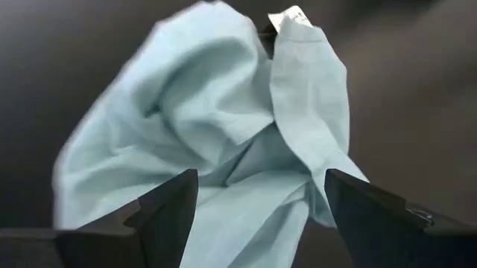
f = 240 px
Point the gripper at the cloth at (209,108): going by the camera picture, up or down?
up
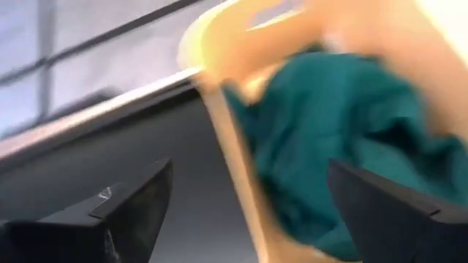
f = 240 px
Point the gripper at the yellow basket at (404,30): going by the camera picture, up or down?
up
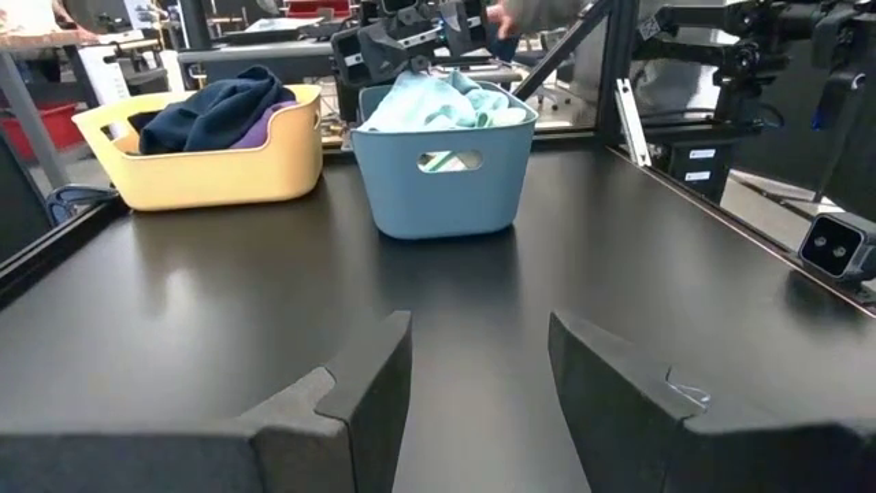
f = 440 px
Point the gripper at the light blue towel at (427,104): going by the camera picture, up or down?
up
